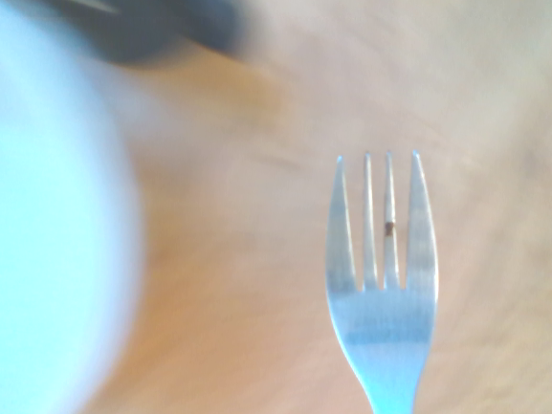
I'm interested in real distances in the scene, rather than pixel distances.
The spot at pixel (85, 169) and the spot at pixel (480, 337) are 19.2 cm apart.
The spot at pixel (82, 319) and the spot at pixel (208, 30) are 11.9 cm apart.
The spot at pixel (117, 346) and the spot at pixel (97, 204) are 5.7 cm apart.
The camera sees the spot at pixel (82, 319) at a depth of 21.8 cm.
